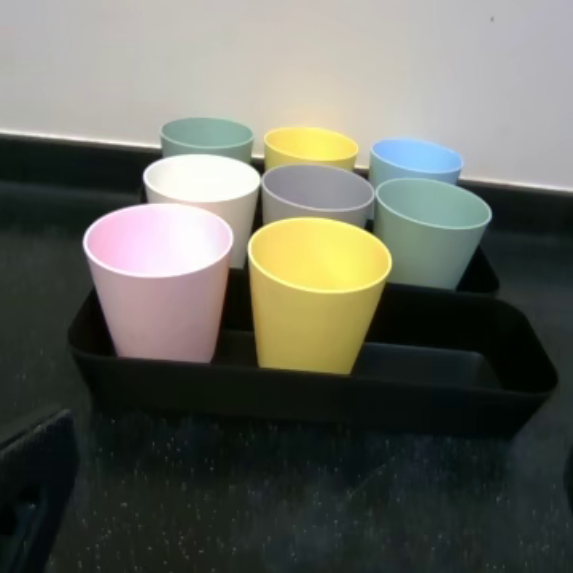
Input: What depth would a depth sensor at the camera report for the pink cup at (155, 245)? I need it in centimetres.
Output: 29.4
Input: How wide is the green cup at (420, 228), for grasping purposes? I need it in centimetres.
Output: 6.6
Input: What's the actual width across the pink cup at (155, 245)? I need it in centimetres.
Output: 6.4
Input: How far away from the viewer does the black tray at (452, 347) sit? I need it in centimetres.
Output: 34.3
